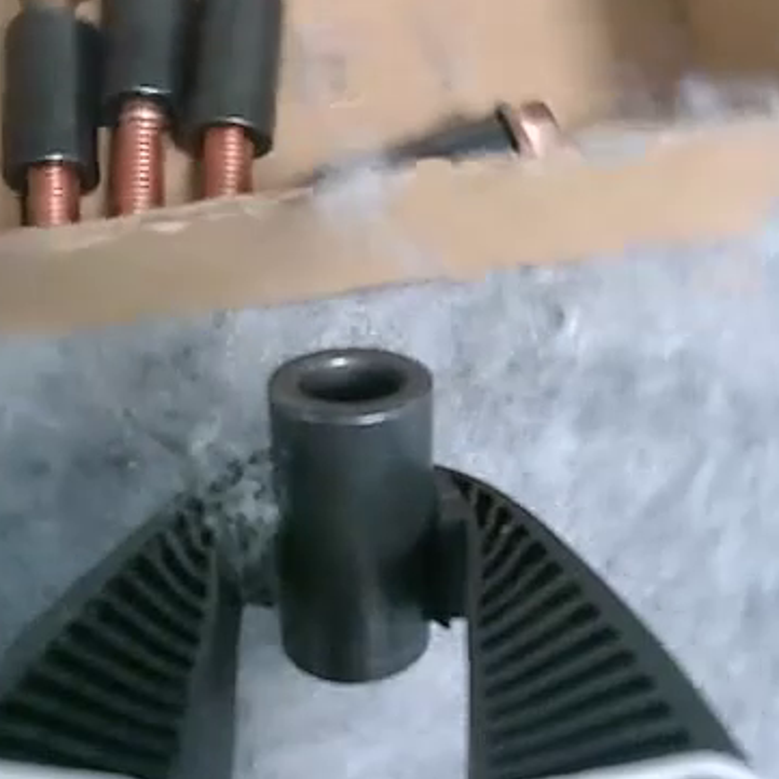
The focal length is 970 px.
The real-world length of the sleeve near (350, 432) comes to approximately 4 cm.
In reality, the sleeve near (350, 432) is 2 cm wide.
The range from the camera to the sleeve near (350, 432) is 10 cm.
